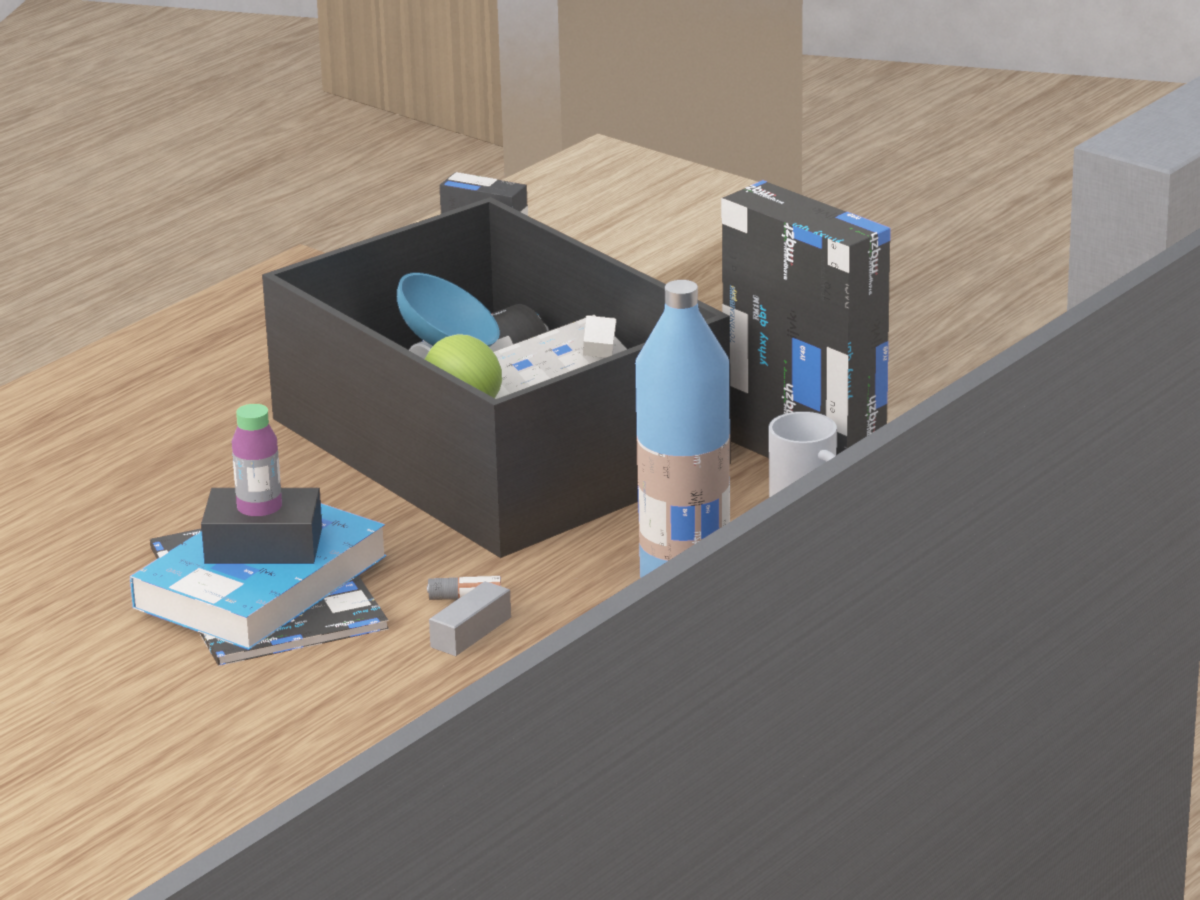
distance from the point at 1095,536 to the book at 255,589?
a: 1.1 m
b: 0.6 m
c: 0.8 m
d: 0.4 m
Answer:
c
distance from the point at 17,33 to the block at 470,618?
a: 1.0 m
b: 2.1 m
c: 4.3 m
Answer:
c
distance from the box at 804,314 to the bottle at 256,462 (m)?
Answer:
0.6 m
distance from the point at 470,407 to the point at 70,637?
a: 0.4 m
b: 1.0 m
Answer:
a
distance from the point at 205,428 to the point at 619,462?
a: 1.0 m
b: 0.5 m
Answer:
b
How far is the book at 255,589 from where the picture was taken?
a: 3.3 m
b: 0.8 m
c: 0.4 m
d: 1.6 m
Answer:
a
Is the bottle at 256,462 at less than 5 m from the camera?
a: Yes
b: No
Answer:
a
